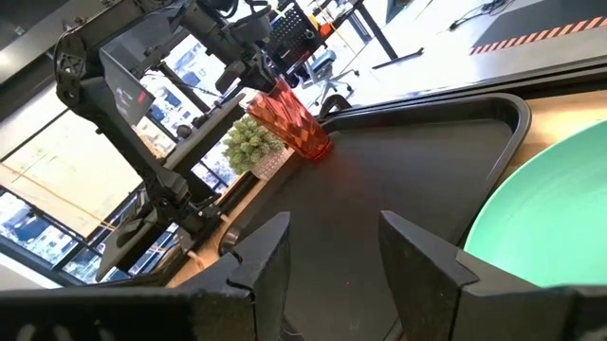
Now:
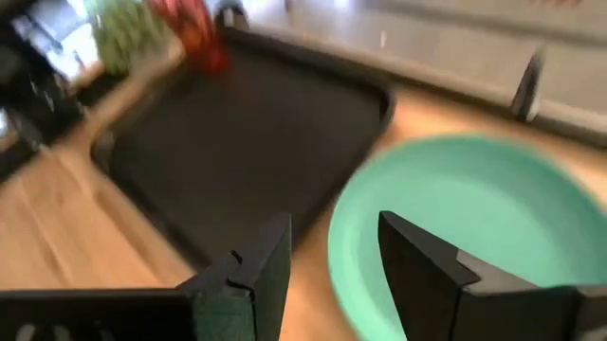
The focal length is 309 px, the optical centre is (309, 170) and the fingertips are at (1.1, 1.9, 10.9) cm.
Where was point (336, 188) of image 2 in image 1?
[461, 230]
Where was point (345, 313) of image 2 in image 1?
out of view
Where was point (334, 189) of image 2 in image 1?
[460, 233]
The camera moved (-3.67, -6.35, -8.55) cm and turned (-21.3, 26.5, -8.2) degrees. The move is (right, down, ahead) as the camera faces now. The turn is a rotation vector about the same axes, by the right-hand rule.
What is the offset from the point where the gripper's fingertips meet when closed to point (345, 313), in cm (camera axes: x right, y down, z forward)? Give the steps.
In image 1: out of view, so can't triangulate
Estimated depth ~ 28.2 cm
Right of the camera = (x - centre x) * depth / focal length = (345 - 309) * 28.2 / 309 = 3.3 cm
Down from the camera = (y - centre y) * depth / focal length = (313 - 170) * 28.2 / 309 = 13.1 cm
From the fingertips = (right, down, depth) - fingertips = (3.3, 13.1, 28.2) - (1.1, 1.9, 10.9) = (2.2, 11.2, 17.3) cm
Between the fingers? no
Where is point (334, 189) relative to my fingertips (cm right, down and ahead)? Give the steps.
In image 1: (460, 233)
Lens distortion: small
With the camera's turn undone = (460, 233) rotated by (21.3, -26.5, 8.2) degrees = (304, 124)
Shift in y = 124 - 189 = -65 px
Pixels from centre = 124 - 170 = -46 px
Depth = (focal length * move down - pixels from centre * move ahead) / shift = (309 * (-6.35) - (-46) * (-8.55)) / (-65) = (-1962.15 - 393.3) / (-65) = -2355.45 / (-65) = 36.2 cm
Right of the camera = (x - centre x) * depth / focal length = (334 - 309) * 36.2 / 309 = 2.9 cm
Down from the camera = (y - centre y) * depth / focal length = (189 - 170) * 36.2 / 309 = 2.2 cm
From the fingertips = (right, down, depth) - fingertips = (2.9, 2.2, 36.2) - (1.1, 1.9, 10.9) = (1.8, 0.3, 25.3) cm
Between the fingers? no
